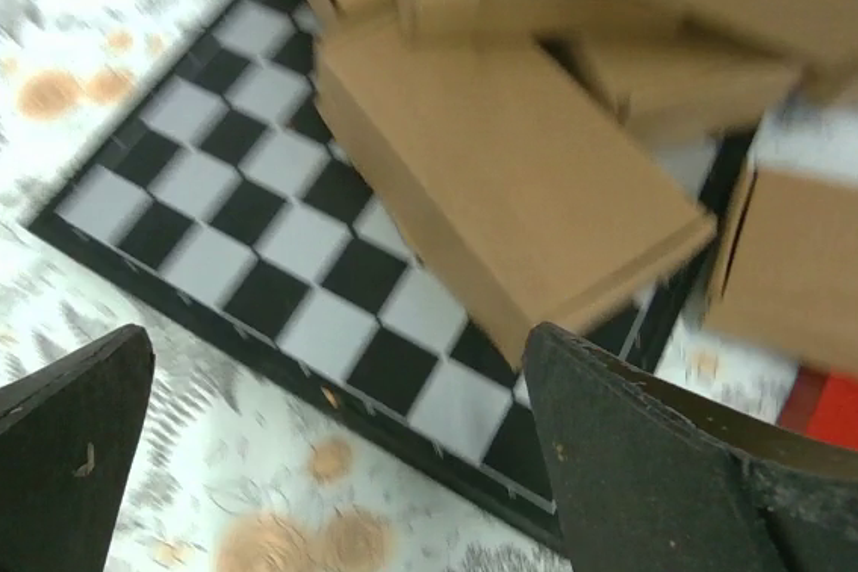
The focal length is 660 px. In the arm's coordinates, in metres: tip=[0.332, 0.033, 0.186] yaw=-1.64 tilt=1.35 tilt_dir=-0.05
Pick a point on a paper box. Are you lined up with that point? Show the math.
Paper box: at (689, 88)
Where the gripper would land if lowered straight down: (368, 469)
Offset right in the image ~ 0.154 m
Offset up in the image ~ 0.156 m
Image right, in the arm's axes = (cos(yaw), sin(yaw)) = (cos(-1.64), sin(-1.64)) = (-0.069, -0.998)
Image up, in the arm's axes = (-sin(yaw), cos(yaw)) = (0.998, -0.069)
Move = offset right * image right + offset up * image up = 0.154 * (-0.069, -0.998) + 0.156 * (0.998, -0.069) = (0.145, -0.164) m
Target = tip + move = (0.332, 0.033) + (0.145, -0.164) = (0.477, -0.131) m
Distance to move = sqrt(0.145**2 + (-0.164)**2) = 0.219 m
Lined up (within 0.02 m)? 0.219 >= 0.02, so no
